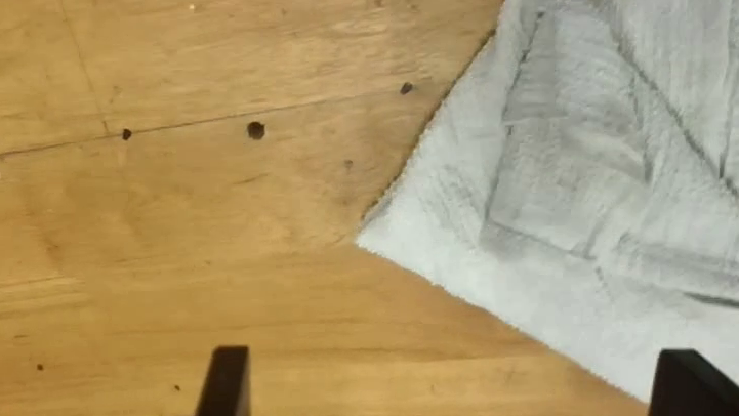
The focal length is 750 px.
the spot at <420, 257> z-depth:
38 cm.
the towel @ <565, 165> observed depth:
35 cm.
less depth (the spot at <140, 237> vs the spot at <616, 63>):
The spot at <616, 63>.
the spot at <22, 160> depth (from camera):
40 cm.
the towel @ <565, 165> to the spot at <426, 37> dist:
9 cm.
the spot at <428, 195> depth (from camera):
37 cm.
range to the spot at <426, 37>:
34 cm.
